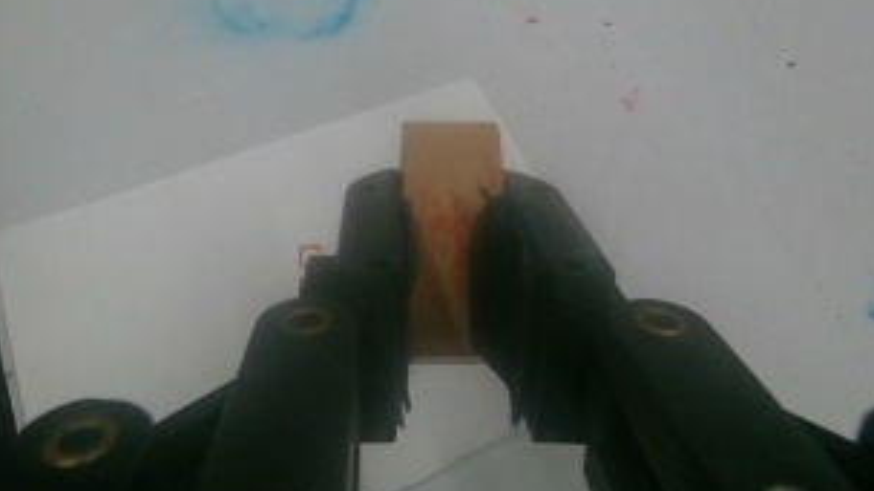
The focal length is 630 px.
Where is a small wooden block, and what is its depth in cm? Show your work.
Pixel: (449, 213)
Opposite edges: (452, 122), (452, 360)
Apparent size = 360 − 122 = 238 px
True size ≈ 4.2 cm
Distance from the camera = focal length × true size / apparent size = 630 × 4.2 / 238 = 11.1 cm
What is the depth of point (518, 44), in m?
0.210
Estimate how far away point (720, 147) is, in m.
0.200
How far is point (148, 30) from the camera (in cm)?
19.7
